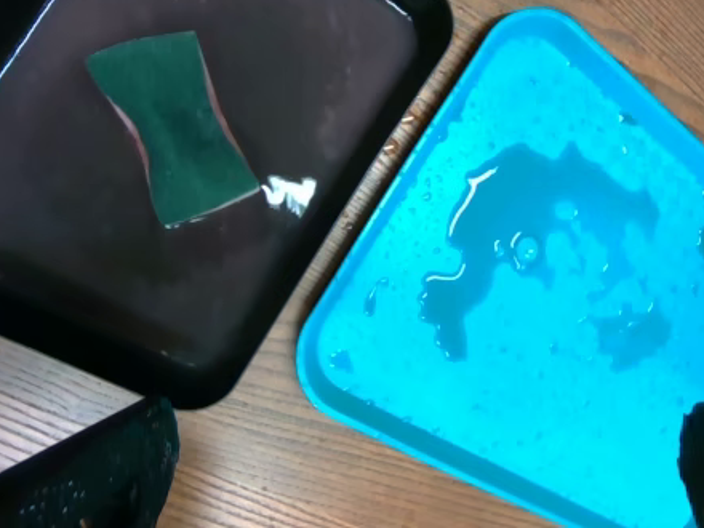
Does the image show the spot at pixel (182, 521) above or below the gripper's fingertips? below
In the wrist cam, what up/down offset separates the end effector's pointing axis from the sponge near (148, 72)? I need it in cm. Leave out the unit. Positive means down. -3.5
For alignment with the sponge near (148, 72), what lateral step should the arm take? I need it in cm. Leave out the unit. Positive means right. -13.7
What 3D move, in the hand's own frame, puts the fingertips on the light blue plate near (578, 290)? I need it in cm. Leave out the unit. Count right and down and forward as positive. (11.2, 13.2, 26.3)
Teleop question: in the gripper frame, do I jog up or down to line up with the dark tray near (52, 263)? down
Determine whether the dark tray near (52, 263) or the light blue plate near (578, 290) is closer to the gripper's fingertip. dark tray
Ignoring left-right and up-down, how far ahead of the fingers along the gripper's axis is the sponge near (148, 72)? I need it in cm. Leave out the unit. 19.3
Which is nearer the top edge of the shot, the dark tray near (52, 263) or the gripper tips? the dark tray near (52, 263)
